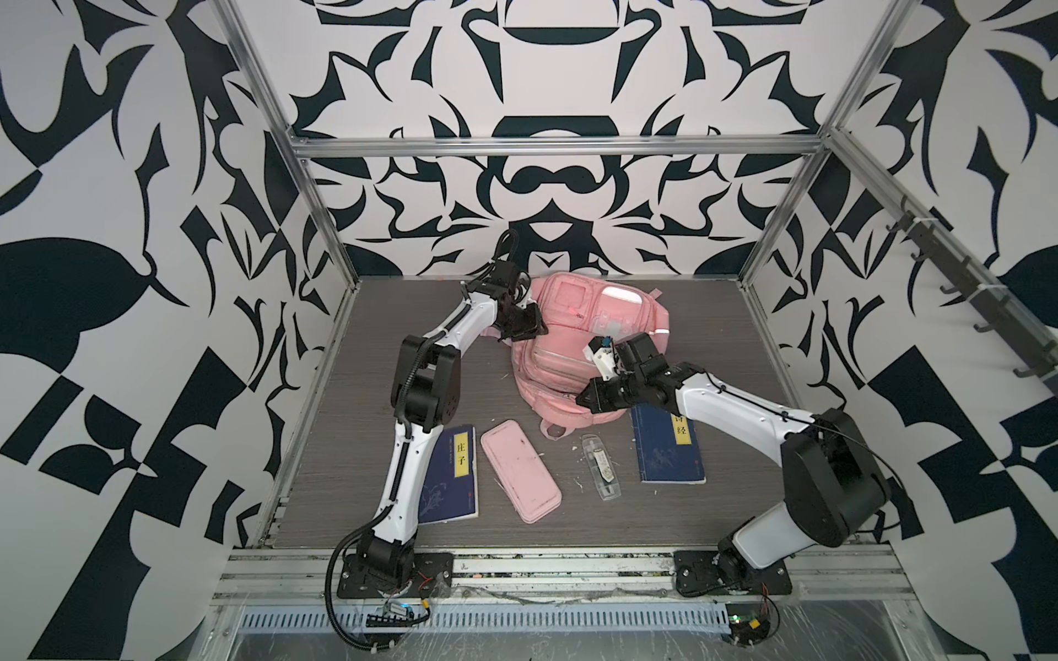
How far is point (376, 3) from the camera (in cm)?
75.4
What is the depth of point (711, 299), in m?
1.226
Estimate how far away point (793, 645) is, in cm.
69.5
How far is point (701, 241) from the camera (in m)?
1.198
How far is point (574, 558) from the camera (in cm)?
78.8
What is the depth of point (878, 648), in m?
0.693
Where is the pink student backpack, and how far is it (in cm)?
(552, 372), 97.8 cm
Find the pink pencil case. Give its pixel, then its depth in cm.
(506, 446), 89.3 cm
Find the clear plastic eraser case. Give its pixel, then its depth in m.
(603, 471), 0.866 m
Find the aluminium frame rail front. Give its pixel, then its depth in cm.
(247, 573), 76.7 cm
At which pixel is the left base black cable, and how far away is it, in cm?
(329, 578), 70.5 cm
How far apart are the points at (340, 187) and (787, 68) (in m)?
1.032
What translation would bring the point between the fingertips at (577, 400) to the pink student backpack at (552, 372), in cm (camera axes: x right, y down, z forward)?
-4.8, -4.6, 9.8
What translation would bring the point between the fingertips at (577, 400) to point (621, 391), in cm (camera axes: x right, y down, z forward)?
6.6, -3.8, -11.8
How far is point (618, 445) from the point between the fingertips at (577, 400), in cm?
14.7
